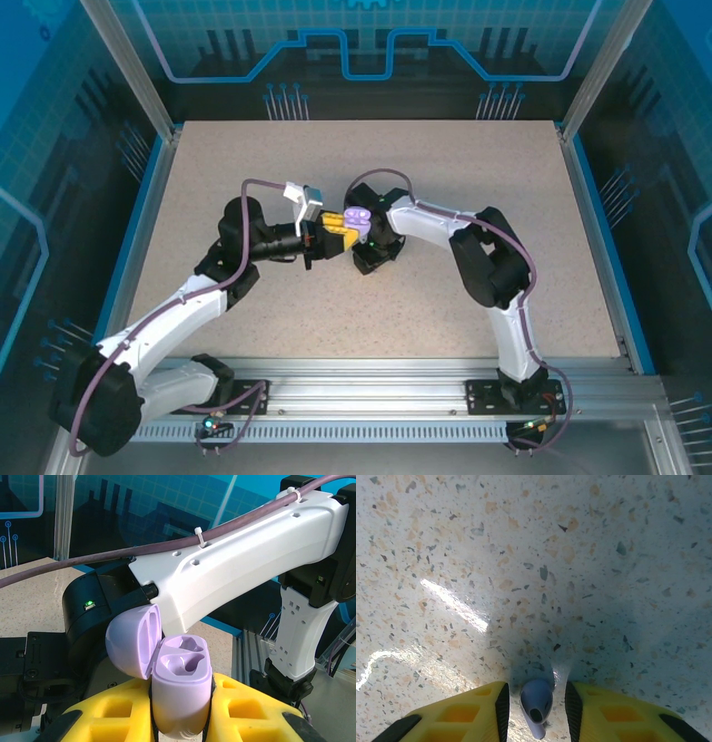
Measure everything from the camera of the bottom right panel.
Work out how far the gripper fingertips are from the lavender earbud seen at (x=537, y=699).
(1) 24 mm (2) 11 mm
2

